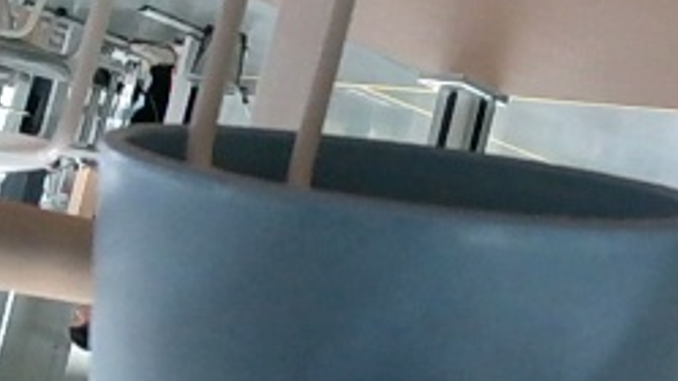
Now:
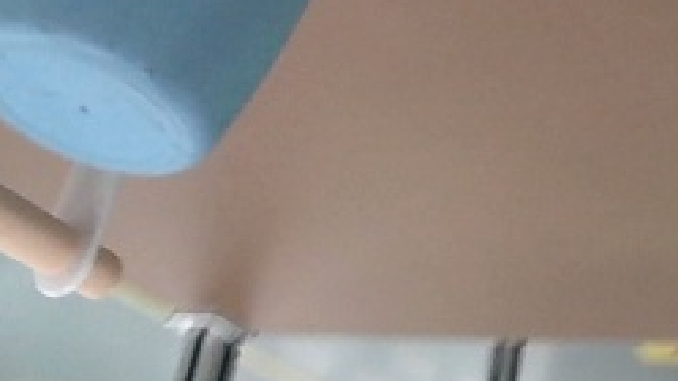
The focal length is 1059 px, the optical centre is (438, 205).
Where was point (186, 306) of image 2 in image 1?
[433, 71]
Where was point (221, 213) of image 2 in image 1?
out of view
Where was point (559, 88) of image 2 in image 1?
out of view
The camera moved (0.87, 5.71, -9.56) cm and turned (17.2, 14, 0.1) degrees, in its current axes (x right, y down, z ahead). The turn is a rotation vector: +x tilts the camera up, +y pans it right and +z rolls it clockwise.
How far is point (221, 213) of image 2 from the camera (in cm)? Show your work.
In image 1: out of view, so can't triangulate
Depth by eye ≈ 69.1 cm
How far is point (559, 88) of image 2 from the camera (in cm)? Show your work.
In image 1: out of view, so can't triangulate
Depth by eye ≈ 47.4 cm
